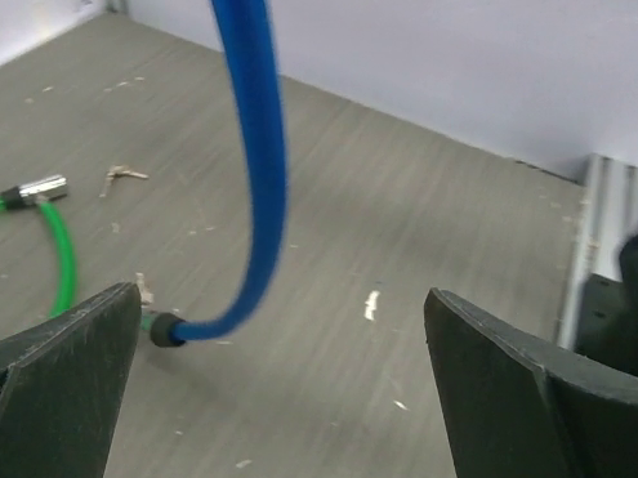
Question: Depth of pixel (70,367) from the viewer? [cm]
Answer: 9.9 cm.

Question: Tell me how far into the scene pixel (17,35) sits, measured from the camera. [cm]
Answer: 65.4 cm.

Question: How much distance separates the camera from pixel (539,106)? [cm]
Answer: 62.7 cm.

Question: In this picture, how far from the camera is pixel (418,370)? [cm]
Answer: 41.0 cm.

